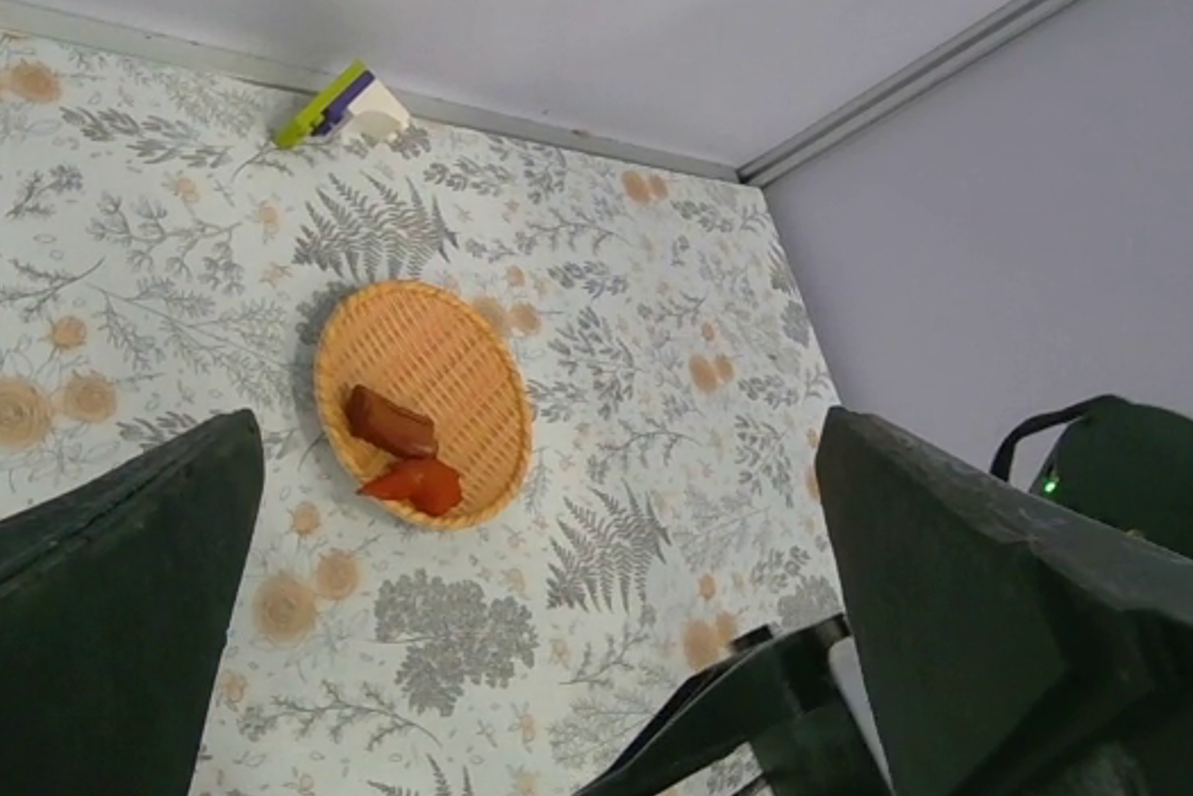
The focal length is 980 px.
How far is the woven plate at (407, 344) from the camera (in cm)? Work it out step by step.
Real span ≈ 17.9 cm
Opposite edges: (334, 313), (515, 495)
Span in pixels = √((515 − 334)² + (495 − 313)²) = 257 px
Depth = focal length × real span ÷ span in pixels = 980 × 17.9 ÷ 257 = 68.3 cm
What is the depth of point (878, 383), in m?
1.104
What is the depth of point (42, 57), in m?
0.599
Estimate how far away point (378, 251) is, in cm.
72.3
